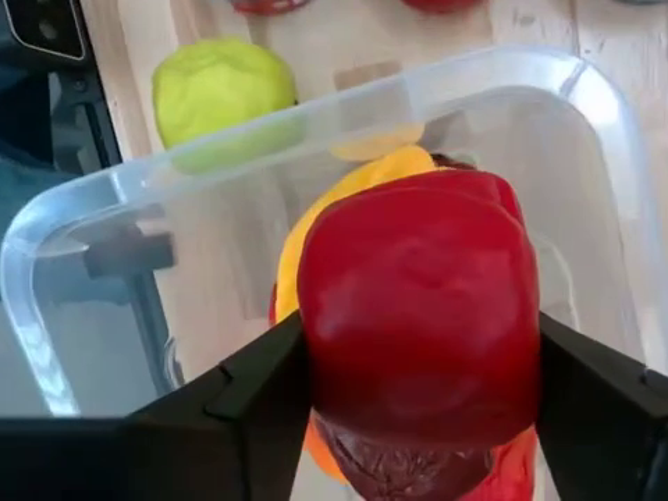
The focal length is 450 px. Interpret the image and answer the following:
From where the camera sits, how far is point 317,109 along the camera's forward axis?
4.68 inches

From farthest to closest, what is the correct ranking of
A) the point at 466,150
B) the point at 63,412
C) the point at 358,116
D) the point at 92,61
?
the point at 92,61 > the point at 466,150 > the point at 63,412 > the point at 358,116

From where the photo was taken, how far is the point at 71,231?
142 mm

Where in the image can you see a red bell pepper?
(423, 313)

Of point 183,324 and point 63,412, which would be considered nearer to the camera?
point 63,412

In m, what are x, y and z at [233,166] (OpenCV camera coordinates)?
(-0.027, -0.023, 0.127)

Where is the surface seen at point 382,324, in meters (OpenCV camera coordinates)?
(0.009, 0.013, 0.082)

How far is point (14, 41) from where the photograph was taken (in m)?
0.24

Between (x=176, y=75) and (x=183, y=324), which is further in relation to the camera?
(x=183, y=324)

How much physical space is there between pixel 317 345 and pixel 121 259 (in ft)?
0.83

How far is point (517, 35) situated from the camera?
0.773 ft

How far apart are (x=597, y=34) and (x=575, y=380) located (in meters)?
0.23

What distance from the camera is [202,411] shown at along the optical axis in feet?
0.20

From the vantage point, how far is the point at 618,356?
0.248ft

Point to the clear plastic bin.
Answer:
[67, 238]

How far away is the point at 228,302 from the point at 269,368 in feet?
0.76

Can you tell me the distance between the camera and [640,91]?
0.23 metres

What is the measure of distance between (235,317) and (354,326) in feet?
0.75

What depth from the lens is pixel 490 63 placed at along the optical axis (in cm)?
10.9
